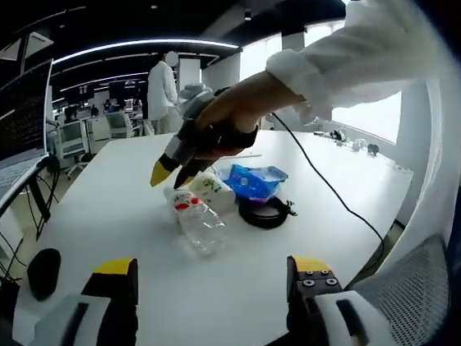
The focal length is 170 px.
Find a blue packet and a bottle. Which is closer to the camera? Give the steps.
Blue packet: pixel (257, 184), depth ~ 38.4 cm
Bottle: pixel (202, 226), depth ~ 26.1 cm
Compare the depths: 26.1 < 38.4
Answer: bottle
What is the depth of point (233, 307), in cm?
17.2
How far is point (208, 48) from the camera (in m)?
4.17
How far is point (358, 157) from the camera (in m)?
0.85
